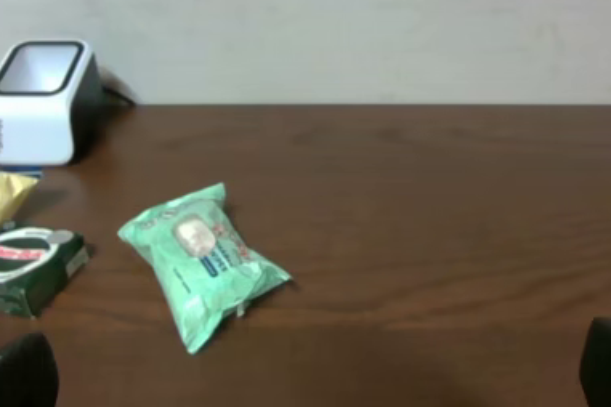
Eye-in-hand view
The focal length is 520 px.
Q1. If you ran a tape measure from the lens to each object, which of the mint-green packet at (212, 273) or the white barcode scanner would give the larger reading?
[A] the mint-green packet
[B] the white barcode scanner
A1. [B] the white barcode scanner

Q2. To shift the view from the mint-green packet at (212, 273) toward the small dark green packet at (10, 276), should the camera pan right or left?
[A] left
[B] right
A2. [A] left

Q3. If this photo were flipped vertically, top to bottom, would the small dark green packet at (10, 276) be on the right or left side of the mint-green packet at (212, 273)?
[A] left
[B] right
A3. [A] left

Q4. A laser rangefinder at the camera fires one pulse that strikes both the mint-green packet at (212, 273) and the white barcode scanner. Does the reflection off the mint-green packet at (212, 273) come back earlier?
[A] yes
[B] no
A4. [A] yes

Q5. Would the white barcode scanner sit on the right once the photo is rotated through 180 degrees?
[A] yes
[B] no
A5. [A] yes

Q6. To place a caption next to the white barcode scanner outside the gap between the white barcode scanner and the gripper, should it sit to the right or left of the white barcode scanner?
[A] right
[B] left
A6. [B] left

